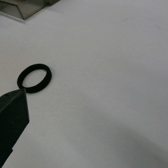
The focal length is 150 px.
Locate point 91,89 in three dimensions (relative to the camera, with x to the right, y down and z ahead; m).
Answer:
(0.009, 0.006, 0.179)

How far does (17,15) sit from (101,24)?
0.621 ft

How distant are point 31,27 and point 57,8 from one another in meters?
0.081

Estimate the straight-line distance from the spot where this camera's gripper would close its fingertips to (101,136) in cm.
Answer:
5.3

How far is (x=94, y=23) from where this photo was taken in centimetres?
27.0

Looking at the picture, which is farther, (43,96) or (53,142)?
(43,96)

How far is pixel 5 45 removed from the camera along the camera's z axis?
0.895ft

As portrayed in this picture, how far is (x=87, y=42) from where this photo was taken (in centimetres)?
23.8

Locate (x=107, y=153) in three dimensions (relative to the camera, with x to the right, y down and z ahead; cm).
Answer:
(2.0, 6.1, 13.2)

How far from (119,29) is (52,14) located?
0.157 meters

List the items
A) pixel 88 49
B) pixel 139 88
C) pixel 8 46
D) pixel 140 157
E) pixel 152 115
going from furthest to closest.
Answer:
1. pixel 8 46
2. pixel 88 49
3. pixel 139 88
4. pixel 152 115
5. pixel 140 157

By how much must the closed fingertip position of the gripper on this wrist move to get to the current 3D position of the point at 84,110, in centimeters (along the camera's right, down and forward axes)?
(-1.0, 2.2, 5.1)

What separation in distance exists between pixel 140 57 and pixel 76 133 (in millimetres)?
128

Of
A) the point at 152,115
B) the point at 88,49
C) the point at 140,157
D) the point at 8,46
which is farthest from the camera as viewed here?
the point at 8,46

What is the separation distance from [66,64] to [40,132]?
9.8cm

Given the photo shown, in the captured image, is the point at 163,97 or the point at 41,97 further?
the point at 41,97

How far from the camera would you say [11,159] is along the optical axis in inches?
5.65

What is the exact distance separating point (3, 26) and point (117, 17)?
0.238m

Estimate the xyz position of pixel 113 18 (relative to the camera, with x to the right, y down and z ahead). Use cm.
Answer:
(5.2, -11.7, 27.0)

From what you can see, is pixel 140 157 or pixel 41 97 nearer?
pixel 140 157

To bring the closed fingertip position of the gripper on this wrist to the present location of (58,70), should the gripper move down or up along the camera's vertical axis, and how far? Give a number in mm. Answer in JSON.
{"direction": "up", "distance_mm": 25}

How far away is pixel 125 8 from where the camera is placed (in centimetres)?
28.5

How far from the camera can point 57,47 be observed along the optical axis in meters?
0.243

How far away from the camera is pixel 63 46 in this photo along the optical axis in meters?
0.242

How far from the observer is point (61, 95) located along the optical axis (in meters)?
0.181

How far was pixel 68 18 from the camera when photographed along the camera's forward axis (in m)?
0.297

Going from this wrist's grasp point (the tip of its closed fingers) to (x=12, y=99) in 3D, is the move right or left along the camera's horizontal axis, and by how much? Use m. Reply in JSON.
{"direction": "left", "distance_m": 0.046}
